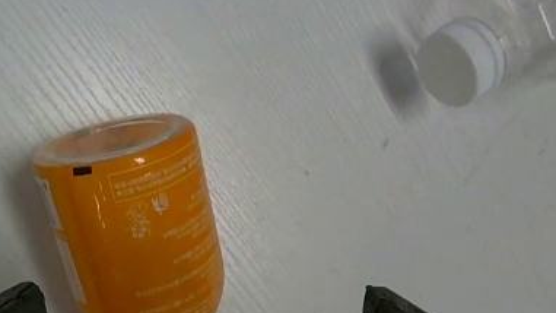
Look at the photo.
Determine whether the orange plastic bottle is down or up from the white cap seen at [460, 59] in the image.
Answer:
down
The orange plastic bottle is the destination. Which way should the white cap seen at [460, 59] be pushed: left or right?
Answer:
left
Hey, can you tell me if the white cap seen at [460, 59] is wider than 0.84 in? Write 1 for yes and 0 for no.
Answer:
1
